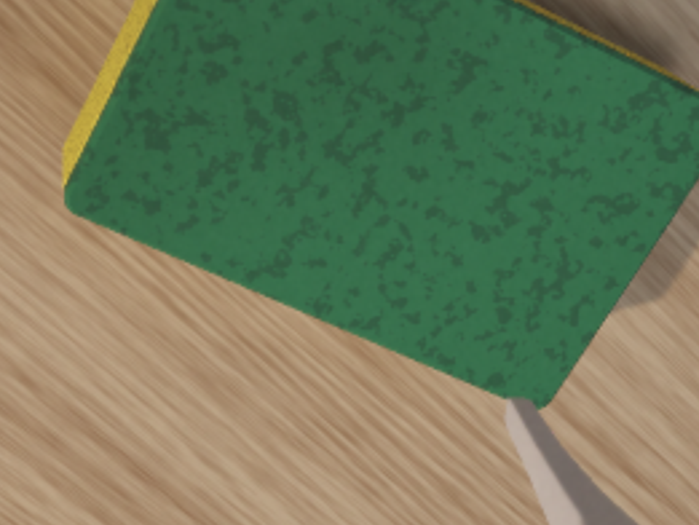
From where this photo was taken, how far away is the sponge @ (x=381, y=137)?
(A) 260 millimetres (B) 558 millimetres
(A)
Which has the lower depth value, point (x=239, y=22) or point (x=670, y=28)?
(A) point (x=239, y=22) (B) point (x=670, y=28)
(A)
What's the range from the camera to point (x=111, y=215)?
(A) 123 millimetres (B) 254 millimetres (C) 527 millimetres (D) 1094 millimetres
(B)
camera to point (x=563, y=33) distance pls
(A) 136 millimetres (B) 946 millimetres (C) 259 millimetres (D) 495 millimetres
(C)
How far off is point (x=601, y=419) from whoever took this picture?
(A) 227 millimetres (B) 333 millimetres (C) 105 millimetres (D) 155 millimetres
(B)
